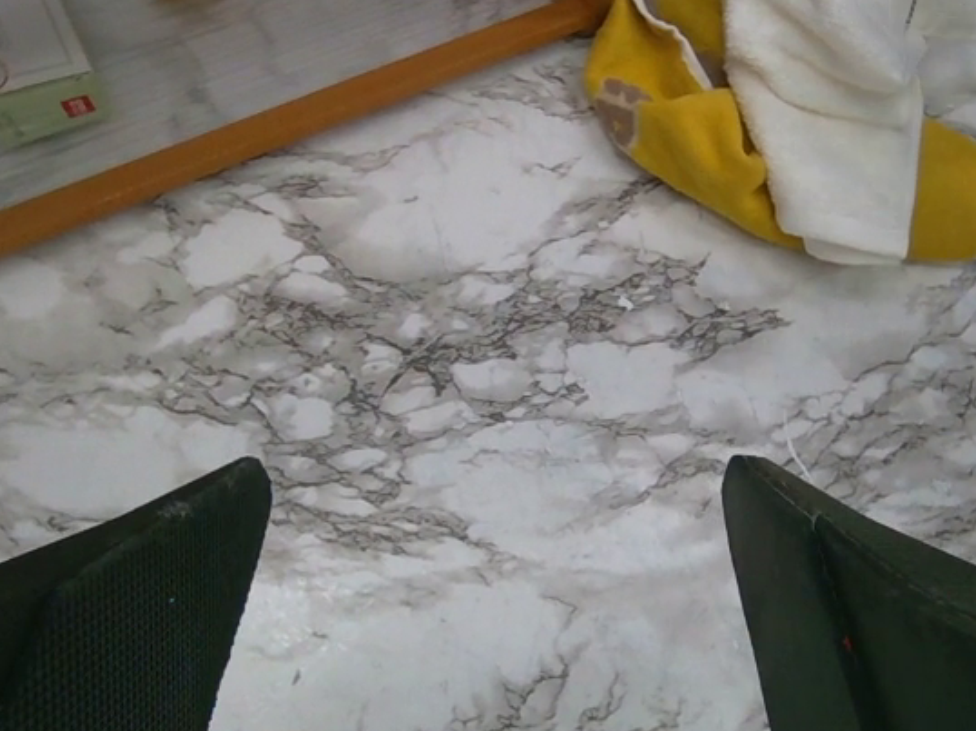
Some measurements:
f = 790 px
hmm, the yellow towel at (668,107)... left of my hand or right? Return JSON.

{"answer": "right"}

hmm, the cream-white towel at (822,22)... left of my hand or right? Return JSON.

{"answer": "right"}

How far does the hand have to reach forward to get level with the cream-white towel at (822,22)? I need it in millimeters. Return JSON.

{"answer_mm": 303}

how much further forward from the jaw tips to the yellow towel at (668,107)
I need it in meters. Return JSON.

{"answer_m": 0.286}

